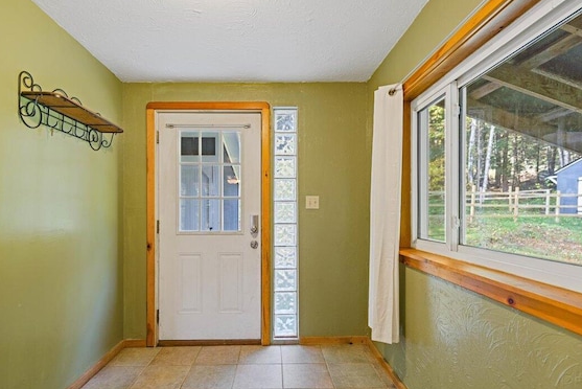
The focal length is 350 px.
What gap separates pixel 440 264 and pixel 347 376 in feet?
3.85

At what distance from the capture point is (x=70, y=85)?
6.80ft

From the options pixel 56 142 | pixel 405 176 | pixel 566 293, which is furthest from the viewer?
pixel 405 176

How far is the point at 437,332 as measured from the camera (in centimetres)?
174

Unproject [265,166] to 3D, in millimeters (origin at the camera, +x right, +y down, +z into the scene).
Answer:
(-211, -229, 2876)

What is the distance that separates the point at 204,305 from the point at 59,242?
129cm

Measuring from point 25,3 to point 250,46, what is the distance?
1200 millimetres

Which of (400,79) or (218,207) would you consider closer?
(400,79)

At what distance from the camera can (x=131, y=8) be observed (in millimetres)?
1798

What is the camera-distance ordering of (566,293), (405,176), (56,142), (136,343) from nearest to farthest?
(566,293) < (56,142) < (405,176) < (136,343)

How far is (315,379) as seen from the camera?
2.32 meters

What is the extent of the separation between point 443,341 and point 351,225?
136cm

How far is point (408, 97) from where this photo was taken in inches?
88.1

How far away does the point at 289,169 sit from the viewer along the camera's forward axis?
2967 millimetres

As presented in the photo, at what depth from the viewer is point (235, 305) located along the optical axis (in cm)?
289

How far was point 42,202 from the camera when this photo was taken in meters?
1.80

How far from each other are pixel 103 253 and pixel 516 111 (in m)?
2.62

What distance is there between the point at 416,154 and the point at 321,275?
1254 millimetres

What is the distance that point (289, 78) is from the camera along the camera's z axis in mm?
2837

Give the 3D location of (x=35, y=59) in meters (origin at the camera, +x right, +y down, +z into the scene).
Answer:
(-1.33, -0.70, 1.74)

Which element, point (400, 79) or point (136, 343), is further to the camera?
point (136, 343)

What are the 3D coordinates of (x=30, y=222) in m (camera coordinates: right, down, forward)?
(-1.32, 0.14, 1.70)

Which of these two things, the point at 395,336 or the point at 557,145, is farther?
the point at 395,336
